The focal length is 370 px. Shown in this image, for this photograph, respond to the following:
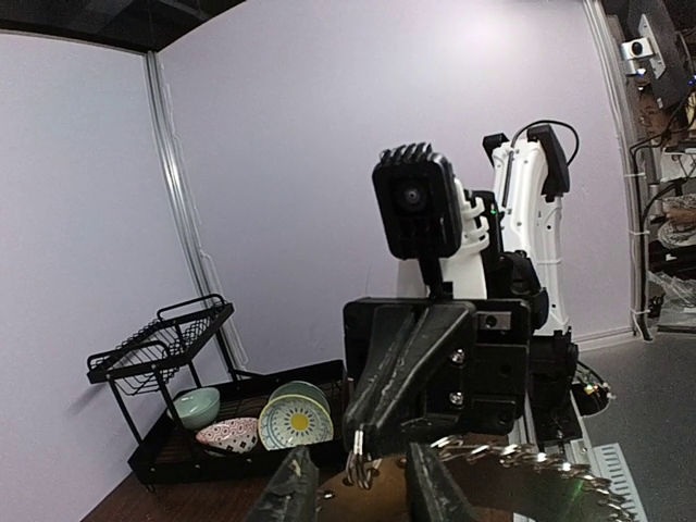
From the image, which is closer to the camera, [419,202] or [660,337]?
[419,202]

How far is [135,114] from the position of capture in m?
0.755

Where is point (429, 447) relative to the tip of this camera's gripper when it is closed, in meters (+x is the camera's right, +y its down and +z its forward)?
(0.017, -0.006, -0.007)

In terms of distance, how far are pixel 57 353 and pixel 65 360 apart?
0.86 inches

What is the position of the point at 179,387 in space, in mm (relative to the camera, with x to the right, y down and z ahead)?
(-427, 278, 775)

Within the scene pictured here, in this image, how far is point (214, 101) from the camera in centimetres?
78.2

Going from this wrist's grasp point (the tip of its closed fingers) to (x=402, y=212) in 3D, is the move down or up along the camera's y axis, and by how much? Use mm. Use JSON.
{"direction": "up", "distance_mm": 80}

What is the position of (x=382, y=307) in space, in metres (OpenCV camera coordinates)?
(0.012, 0.018, 0.181)

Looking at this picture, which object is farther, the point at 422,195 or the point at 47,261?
the point at 47,261

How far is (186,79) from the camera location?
2.574ft

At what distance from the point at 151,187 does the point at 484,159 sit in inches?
30.62

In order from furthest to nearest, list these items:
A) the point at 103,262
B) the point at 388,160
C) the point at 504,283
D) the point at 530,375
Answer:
1. the point at 103,262
2. the point at 530,375
3. the point at 504,283
4. the point at 388,160

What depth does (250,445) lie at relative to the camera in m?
0.531

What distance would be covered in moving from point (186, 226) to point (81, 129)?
0.376 m

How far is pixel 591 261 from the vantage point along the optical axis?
2.108ft

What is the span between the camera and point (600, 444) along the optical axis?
0.400 metres

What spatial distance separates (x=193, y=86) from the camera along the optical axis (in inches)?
30.93

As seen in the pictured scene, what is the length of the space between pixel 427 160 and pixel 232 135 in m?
0.776

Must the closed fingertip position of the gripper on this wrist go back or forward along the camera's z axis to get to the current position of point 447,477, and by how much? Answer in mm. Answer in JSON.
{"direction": "back", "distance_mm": 21}

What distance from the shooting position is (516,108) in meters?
0.615

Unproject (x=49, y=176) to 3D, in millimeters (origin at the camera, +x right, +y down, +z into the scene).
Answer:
(-607, -186, 524)

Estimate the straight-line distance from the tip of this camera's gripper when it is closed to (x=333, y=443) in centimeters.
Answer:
45.0

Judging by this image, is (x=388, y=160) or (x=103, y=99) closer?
(x=388, y=160)

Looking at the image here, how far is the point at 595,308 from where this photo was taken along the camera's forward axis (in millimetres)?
660

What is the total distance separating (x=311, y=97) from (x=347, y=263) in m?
0.374

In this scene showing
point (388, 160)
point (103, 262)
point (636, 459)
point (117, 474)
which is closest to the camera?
point (388, 160)

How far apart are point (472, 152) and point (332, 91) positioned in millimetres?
316
